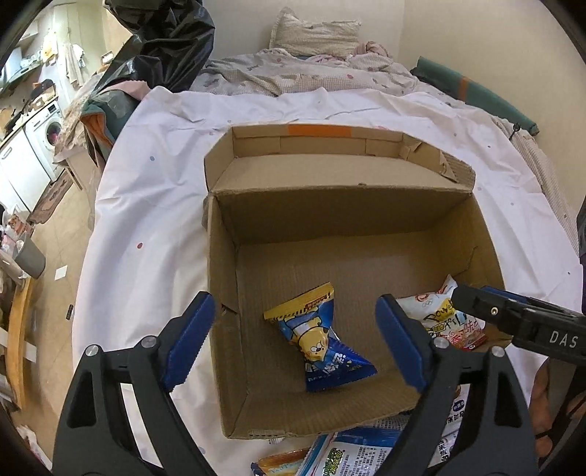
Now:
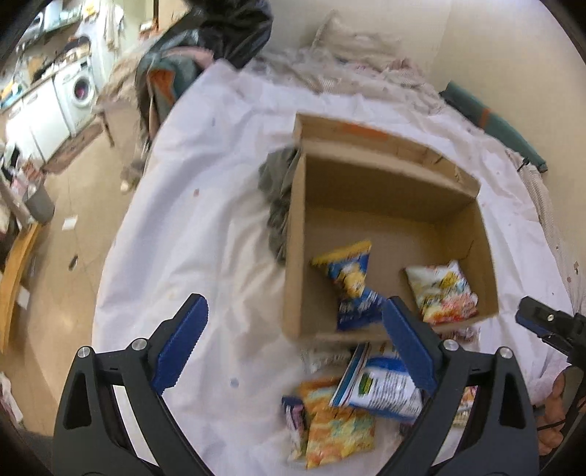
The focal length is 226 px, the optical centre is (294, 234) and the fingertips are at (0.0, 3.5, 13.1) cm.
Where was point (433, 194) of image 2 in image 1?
[412, 201]
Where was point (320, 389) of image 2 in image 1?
[283, 465]
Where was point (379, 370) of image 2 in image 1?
[350, 446]
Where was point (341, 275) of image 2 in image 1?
[295, 336]
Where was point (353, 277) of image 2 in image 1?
[311, 336]
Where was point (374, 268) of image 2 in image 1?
[349, 309]
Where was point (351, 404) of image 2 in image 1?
out of view
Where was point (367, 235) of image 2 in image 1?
[335, 267]
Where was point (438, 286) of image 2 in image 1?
[432, 319]
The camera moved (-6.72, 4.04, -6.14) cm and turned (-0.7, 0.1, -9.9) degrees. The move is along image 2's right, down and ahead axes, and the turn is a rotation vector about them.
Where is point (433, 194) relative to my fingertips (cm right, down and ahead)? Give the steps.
Same point in image 1: (412, 201)
Lens distortion: too large to triangulate
Depth by eye ≈ 27.0 cm
Right of the camera ≈ 19.5 cm
Down from the camera ≈ -5.6 cm
From the fingertips = (right, down, depth) - fingertips = (19.5, -5.6, 27.0) - (0.0, 3.5, 13.1) = (19.5, -9.1, 13.9) cm
Between the fingers? no
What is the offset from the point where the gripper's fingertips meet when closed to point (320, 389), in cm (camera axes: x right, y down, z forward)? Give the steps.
Same point in image 1: (283, 465)
Lens distortion: too large to triangulate
Depth by eye ≈ 17.4 cm
Right of the camera ≈ 2.5 cm
Down from the camera ≈ 14.4 cm
From the fingertips = (right, down, depth) - fingertips = (2.5, 14.4, 17.4) - (0.0, 3.5, 13.1) = (2.5, 10.9, 4.3) cm
Between the fingers? no
